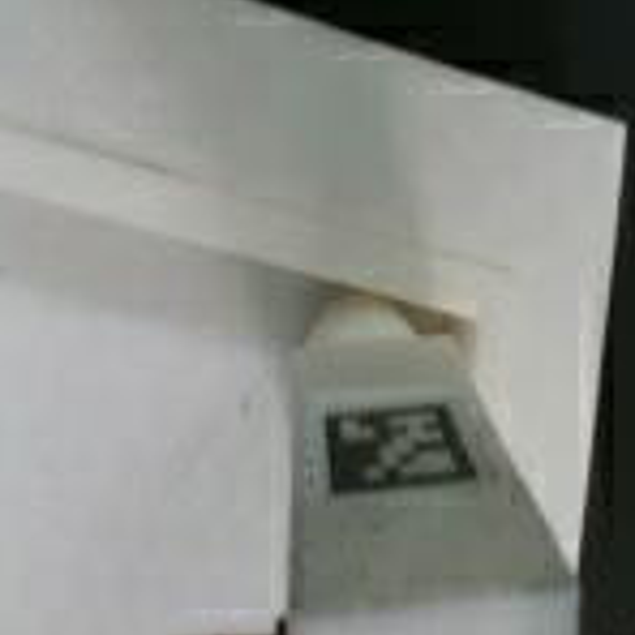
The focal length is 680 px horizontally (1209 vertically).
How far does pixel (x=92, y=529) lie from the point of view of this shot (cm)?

Somewhere near 16.0 cm.

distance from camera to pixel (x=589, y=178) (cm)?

It's about 13.0 cm away.

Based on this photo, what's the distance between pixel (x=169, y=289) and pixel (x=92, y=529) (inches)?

1.4 in or so.

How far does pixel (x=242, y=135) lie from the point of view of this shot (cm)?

Estimated at 12.7 cm.

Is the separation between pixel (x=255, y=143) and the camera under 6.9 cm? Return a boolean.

False

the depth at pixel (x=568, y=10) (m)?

Roughly 0.154 m.

